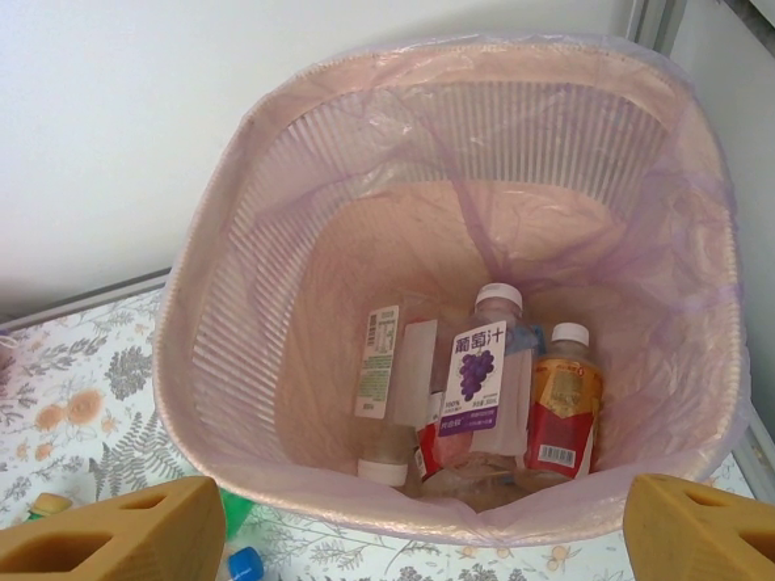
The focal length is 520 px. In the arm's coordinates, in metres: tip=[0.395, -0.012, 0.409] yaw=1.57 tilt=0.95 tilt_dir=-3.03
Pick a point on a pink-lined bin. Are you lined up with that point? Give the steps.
Pink-lined bin: pixel (328, 169)
Where the gripper would land if lowered straight down: (465, 539)
Offset right in the image ≈ -0.088 m
Offset up in the image ≈ 0.234 m
Image right, in the arm's axes = (cos(yaw), sin(yaw)) = (cos(1.57), sin(1.57)) = (0.001, 1.000)
Image up, in the arm's axes = (-sin(yaw), cos(yaw)) = (-1.000, 0.001)
Move = offset right · image right + offset up · image up = -0.088 · (0.001, 1.000) + 0.234 · (-1.000, 0.001) = (-0.234, -0.088) m
Target = tip + move = (0.395, -0.012) + (-0.234, -0.088) = (0.161, -0.100) m
Distance to move = √((-0.234)² + (-0.088)²) = 0.250 m
Lined up (within 0.02 m)? 0.250 ≥ 0.02, so no
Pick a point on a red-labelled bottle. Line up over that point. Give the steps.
Red-labelled bottle: pixel (564, 417)
Where the gripper would land if lowered straight down: (465, 539)
Offset right in the image ≈ 0.058 m
Offset up in the image ≈ 0.094 m
Image right, in the arm's axes = (cos(yaw), sin(yaw)) = (cos(1.57), sin(1.57)) = (0.001, 1.000)
Image up, in the arm's axes = (-sin(yaw), cos(yaw)) = (-1.000, 0.001)
Move = offset right · image right + offset up · image up = 0.058 · (0.001, 1.000) + 0.094 · (-1.000, 0.001) = (-0.094, 0.058) m
Target = tip + move = (0.395, -0.012) + (-0.094, 0.058) = (0.301, 0.046) m
Distance to move = √((-0.094)² + 0.058²) = 0.110 m
Lined up already (within 0.02 m)? 0.110 ≥ 0.02, so no
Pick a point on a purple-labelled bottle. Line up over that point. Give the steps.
Purple-labelled bottle: pixel (480, 370)
Where the gripper would land if lowered straight down: (465, 539)
Offset right in the image ≈ 0.000 m
Offset up in the image ≈ 0.134 m
Image right, in the arm's axes = (cos(yaw), sin(yaw)) = (cos(1.57), sin(1.57)) = (0.001, 1.000)
Image up, in the arm's axes = (-sin(yaw), cos(yaw)) = (-1.000, 0.001)
Move = offset right · image right + offset up · image up = 0.000 · (0.001, 1.000) + 0.134 · (-1.000, 0.001) = (-0.134, 0.000) m
Target = tip + move = (0.395, -0.012) + (-0.134, 0.000) = (0.261, -0.012) m
Distance to move = √((-0.134)² + 0.000²) = 0.134 m
Lined up already (within 0.02 m)? 0.134 ≥ 0.02, so no
